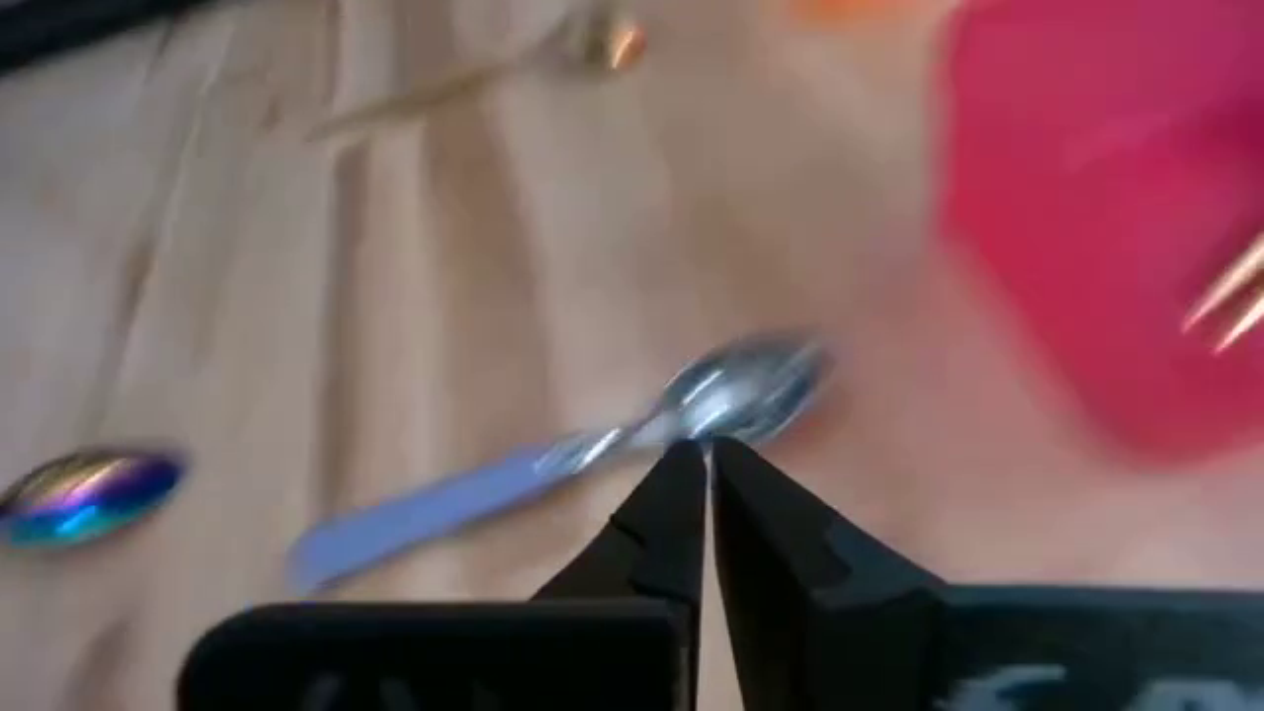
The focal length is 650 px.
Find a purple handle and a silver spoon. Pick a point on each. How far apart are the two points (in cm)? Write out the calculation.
Purple handle: pixel (352, 542), depth ≈ 19.3 cm
Silver spoon: pixel (743, 388), depth ≈ 18.5 cm
Offset across the image ≈ 12.6 cm
Depth offset = 19.3 - 18.5 = 0.8 cm
Straight-line distance = sqrt(offset across the image^2 + depth offset^2) = sqrt(12.6^2 + 0.8^2) = 12.6 cm
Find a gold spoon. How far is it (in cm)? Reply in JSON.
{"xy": [595, 36], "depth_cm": 31.1}
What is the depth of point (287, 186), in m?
0.308
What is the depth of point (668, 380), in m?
0.208
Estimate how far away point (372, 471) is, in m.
0.212
